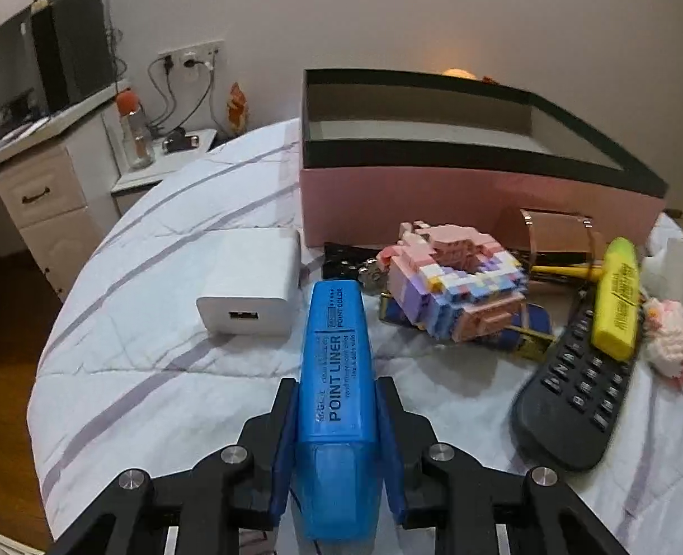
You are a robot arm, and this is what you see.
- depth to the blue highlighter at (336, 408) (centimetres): 10.1
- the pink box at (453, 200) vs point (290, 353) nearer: point (290, 353)
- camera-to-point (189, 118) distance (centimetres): 111.5
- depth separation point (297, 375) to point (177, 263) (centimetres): 4.7
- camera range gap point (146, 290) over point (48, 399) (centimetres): 5.0
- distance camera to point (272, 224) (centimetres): 20.1
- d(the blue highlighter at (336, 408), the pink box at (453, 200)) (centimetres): 12.5
